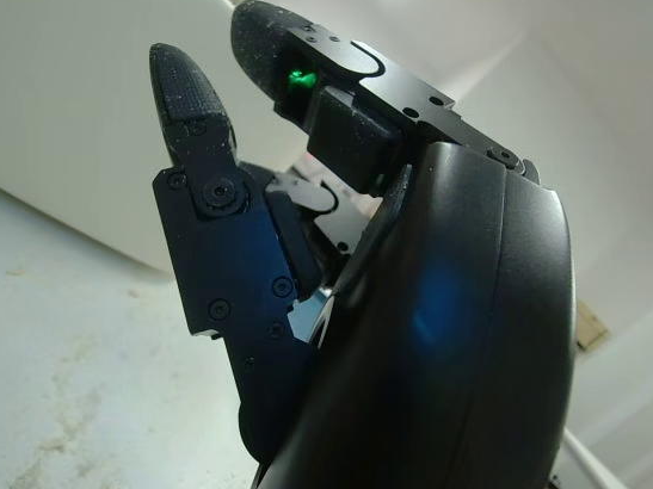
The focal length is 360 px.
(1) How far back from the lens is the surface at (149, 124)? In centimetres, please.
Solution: about 20 centimetres
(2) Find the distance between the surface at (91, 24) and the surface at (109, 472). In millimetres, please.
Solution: about 207 millimetres
